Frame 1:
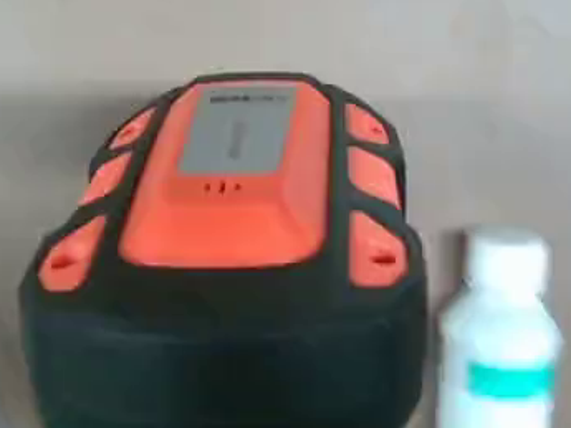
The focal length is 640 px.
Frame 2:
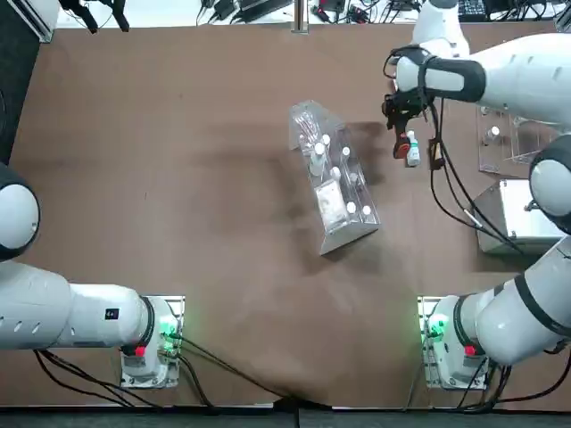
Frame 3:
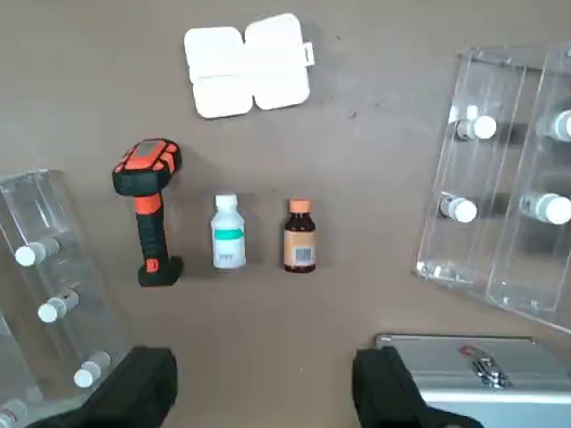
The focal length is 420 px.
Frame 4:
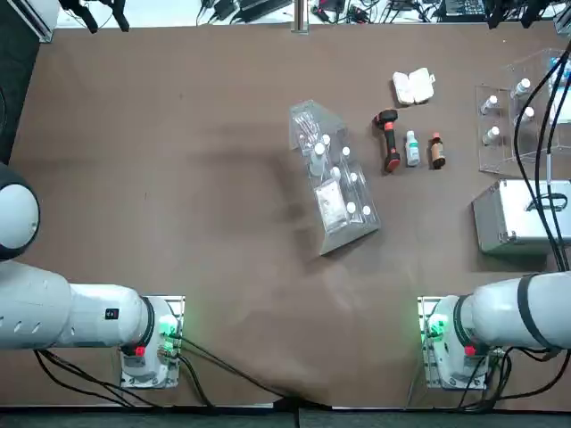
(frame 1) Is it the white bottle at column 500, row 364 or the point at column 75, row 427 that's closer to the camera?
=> The point at column 75, row 427.
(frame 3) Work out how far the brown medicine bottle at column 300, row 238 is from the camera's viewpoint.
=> About 559 mm.
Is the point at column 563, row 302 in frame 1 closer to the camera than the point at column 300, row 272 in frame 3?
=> Yes.
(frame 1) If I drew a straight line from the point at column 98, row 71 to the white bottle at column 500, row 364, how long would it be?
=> About 192 mm.
